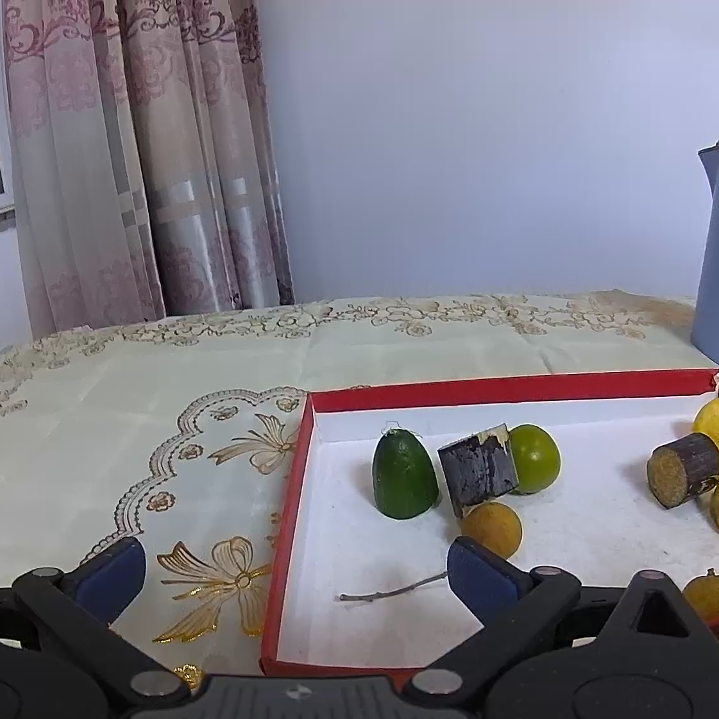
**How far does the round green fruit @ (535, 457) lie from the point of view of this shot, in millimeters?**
219

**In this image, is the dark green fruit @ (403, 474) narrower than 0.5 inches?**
No.

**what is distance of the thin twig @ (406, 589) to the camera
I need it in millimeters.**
194

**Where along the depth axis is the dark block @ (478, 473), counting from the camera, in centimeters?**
20.3

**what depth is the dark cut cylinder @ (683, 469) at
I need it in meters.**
0.186

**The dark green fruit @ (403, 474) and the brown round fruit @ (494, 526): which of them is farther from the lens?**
dark green fruit

